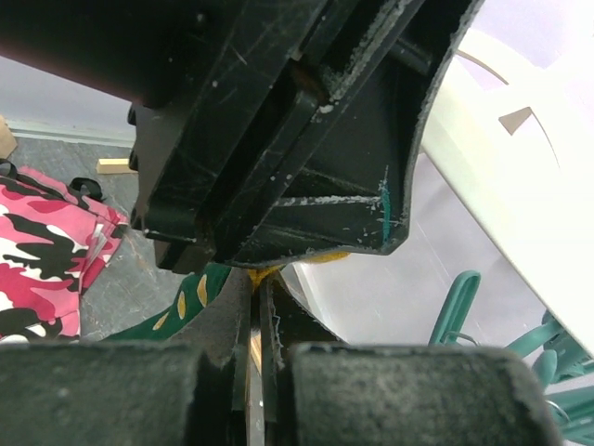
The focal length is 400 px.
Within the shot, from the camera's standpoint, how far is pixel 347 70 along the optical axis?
0.225ft

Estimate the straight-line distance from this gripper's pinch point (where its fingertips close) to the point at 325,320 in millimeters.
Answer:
576

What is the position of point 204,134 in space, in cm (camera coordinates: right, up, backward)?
(-1.6, 1.5, -6.6)

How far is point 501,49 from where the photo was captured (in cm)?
28.4

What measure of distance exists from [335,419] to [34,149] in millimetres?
692

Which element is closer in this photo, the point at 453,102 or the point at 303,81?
the point at 303,81

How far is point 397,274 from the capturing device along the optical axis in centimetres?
60.5

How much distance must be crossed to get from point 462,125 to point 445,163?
0.44 inches

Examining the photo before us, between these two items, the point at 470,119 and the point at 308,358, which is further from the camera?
the point at 470,119

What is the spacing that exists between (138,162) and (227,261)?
3.2cm

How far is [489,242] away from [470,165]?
438 mm

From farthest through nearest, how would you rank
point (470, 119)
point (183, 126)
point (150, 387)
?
point (470, 119) > point (183, 126) > point (150, 387)

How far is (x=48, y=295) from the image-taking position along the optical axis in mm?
445

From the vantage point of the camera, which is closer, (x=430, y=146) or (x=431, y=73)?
(x=431, y=73)

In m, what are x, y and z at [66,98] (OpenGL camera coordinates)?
(-0.390, 0.210, -0.644)

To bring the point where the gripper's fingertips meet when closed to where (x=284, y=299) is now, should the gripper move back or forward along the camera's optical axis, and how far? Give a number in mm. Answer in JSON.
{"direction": "back", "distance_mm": 44}

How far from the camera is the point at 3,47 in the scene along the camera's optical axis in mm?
58

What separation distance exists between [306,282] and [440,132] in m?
0.628

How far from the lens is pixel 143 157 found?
0.083m

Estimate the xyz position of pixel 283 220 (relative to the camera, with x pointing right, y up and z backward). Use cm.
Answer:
(-0.4, 0.1, -11.2)

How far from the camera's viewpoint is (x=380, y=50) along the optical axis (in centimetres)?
6.7

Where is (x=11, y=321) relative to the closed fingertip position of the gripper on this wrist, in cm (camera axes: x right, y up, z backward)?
(-29.3, -8.9, -25.6)

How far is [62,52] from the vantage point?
60 millimetres

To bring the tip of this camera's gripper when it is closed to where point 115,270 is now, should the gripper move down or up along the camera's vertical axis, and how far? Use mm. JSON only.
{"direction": "down", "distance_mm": 50}

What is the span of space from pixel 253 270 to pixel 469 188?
0.220 feet

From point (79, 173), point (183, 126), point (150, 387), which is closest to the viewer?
point (150, 387)

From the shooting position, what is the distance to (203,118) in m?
0.064
